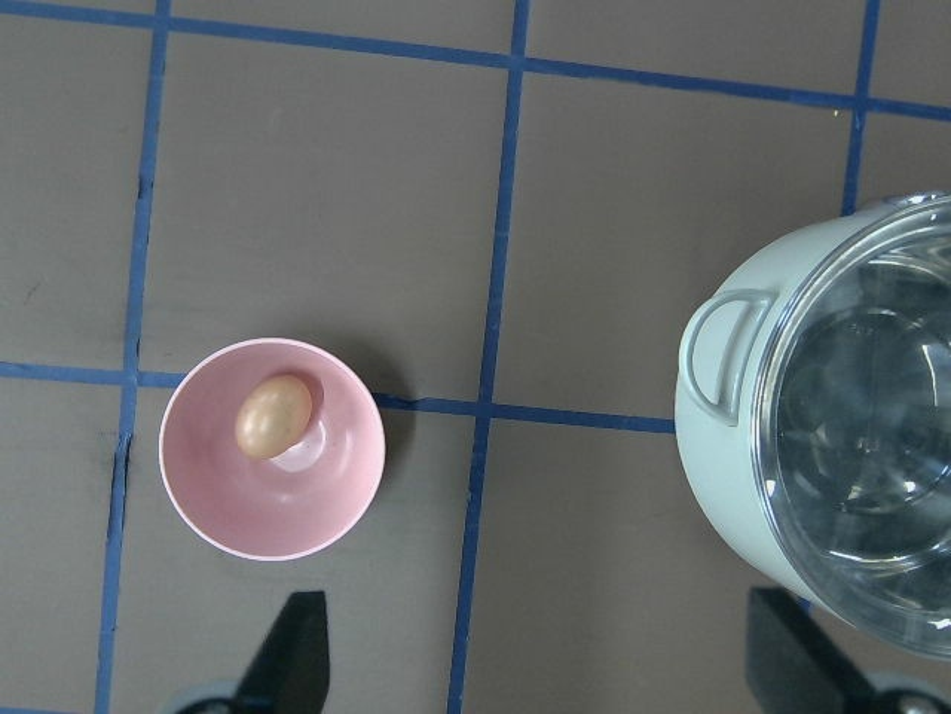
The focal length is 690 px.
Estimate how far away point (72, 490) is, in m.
0.465
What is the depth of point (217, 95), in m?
0.463
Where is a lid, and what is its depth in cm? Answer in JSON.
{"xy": [853, 383], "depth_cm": 44.9}
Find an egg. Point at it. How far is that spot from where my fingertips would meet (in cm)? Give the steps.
Where the fingertips would meet: pixel (532, 606), depth ≈ 16.0 cm
Egg: pixel (272, 417), depth ≈ 43.6 cm
Ahead = object depth - fingertip depth = 43.6 - 16.0 = 27.6 cm
Right of the fingertips ≈ -14.5 cm
Down from the fingertips ≈ -1.9 cm
Distance = √(ahead² + right² + down²) = √(27.6² + (-14.5)² + (-1.9)²) = 31.2 cm
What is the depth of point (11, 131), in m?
0.457
